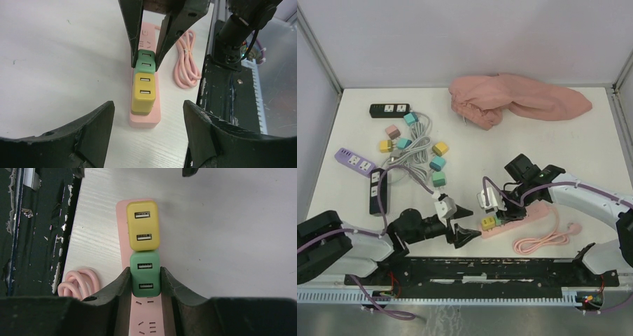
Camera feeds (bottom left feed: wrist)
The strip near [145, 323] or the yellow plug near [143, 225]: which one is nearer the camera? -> The yellow plug.
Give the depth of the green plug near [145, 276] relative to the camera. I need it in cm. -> 12.7 cm.
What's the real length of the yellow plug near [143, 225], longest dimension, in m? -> 0.039 m.
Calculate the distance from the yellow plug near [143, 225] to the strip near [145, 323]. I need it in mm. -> 128 mm.
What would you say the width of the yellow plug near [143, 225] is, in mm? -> 25 mm.
